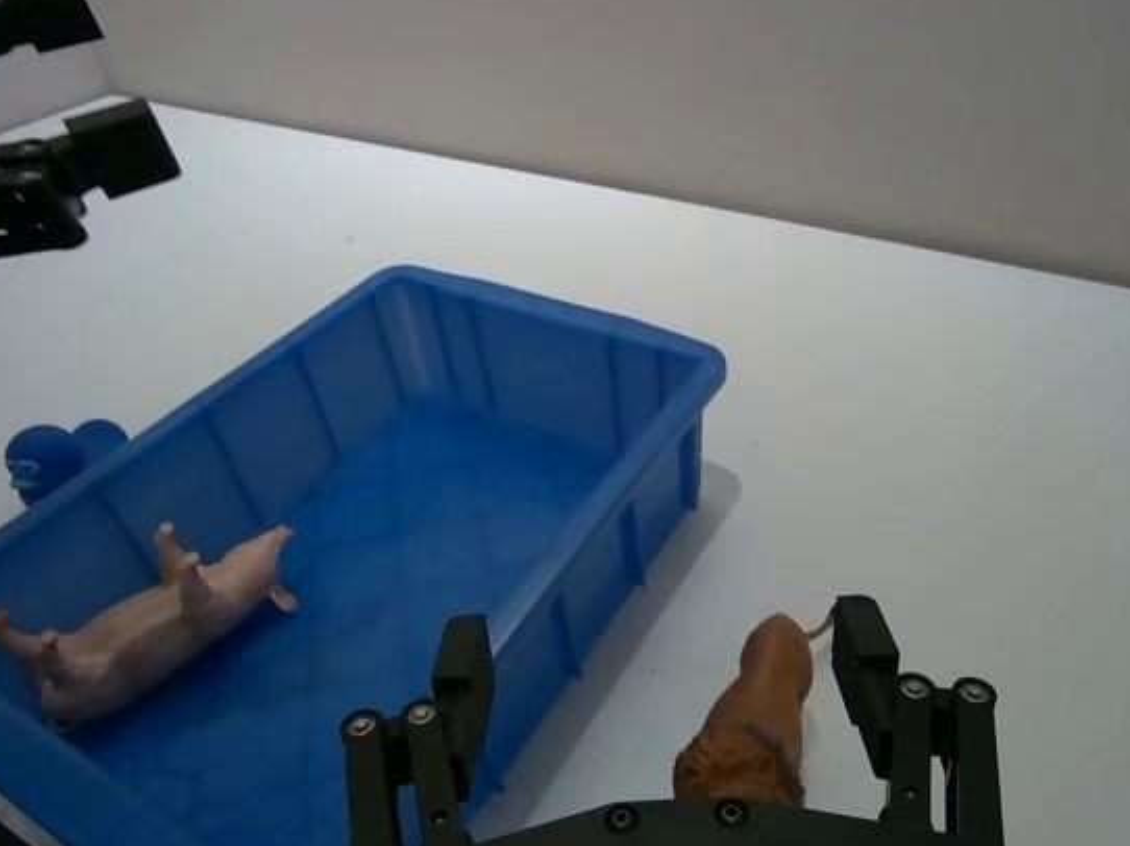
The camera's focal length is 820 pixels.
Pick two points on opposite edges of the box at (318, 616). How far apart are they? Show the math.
True size ≈ 25.1 cm
Opposite edges: (31, 818), (707, 344)
Size in the image = √((707 - 31)² + (818 - 344)²) = 826 px
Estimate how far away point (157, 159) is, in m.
0.198
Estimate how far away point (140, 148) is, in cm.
19.5
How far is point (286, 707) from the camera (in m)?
0.291
